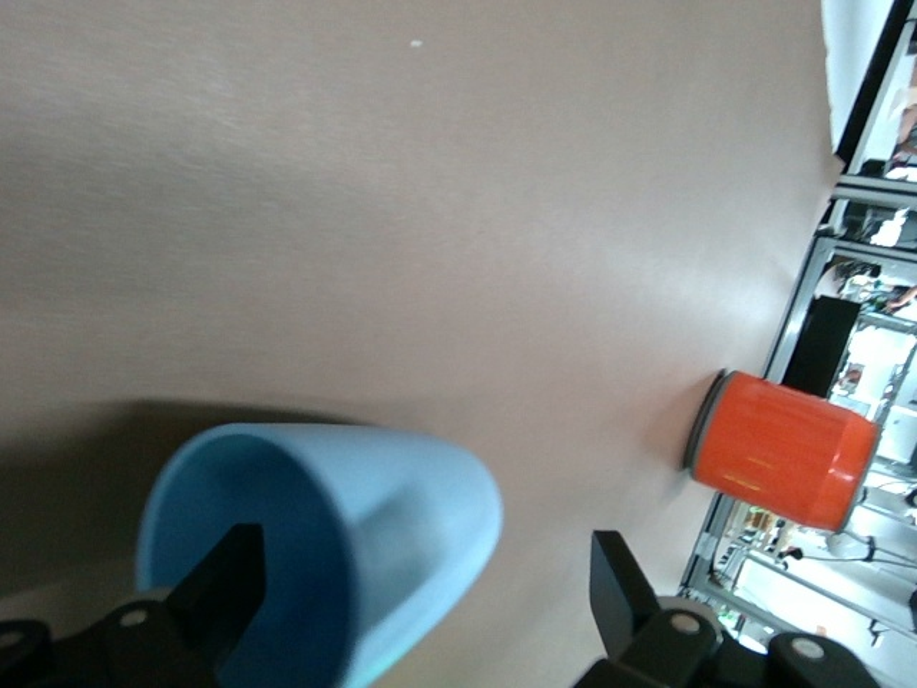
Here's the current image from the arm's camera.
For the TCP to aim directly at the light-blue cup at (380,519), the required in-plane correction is 1.0 centimeters left and 2.4 centimeters up.
